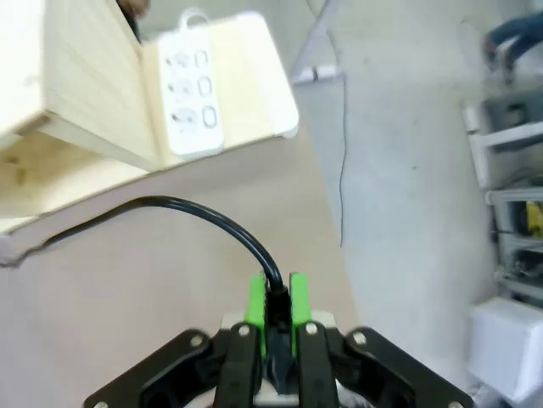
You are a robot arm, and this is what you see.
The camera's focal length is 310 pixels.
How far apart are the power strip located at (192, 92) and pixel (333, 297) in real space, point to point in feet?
The distance is about 1.2 feet.
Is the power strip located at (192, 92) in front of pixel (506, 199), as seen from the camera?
yes
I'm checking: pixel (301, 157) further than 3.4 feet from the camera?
no
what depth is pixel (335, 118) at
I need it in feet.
That's 4.7 feet.
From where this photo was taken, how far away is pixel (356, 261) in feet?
Its depth is about 4.8 feet.
